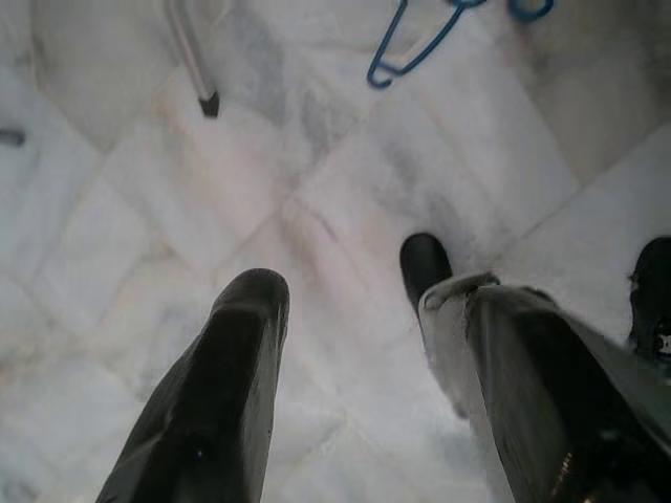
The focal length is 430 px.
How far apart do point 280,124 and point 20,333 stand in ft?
2.068

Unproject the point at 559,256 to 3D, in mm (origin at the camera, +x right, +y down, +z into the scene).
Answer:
(323, 5, 615)

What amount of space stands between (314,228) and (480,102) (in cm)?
30.7

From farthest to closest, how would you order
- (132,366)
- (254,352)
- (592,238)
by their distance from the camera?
(132,366)
(592,238)
(254,352)

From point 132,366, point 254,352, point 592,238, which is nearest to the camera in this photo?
point 254,352

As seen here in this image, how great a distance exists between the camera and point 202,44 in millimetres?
662

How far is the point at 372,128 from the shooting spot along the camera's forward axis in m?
0.635

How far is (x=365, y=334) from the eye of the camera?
671 millimetres

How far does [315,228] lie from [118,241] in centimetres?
34.2

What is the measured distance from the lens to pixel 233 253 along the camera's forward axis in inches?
27.17

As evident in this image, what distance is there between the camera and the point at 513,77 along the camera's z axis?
1.961 ft

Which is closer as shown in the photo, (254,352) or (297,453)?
(254,352)

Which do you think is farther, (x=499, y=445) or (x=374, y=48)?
(x=374, y=48)

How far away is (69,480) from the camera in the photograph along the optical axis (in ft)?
2.734

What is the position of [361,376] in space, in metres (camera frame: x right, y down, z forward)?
(0.038, 0.198, 0.679)

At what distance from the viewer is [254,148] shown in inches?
26.21

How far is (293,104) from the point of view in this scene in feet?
2.130

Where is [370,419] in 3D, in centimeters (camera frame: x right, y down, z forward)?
(5.3, 26.9, 68.4)

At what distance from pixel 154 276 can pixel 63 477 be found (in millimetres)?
478

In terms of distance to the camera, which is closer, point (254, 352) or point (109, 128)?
point (254, 352)

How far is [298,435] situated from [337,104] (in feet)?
1.760

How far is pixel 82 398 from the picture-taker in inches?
31.09

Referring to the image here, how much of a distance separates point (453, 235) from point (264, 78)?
374 millimetres
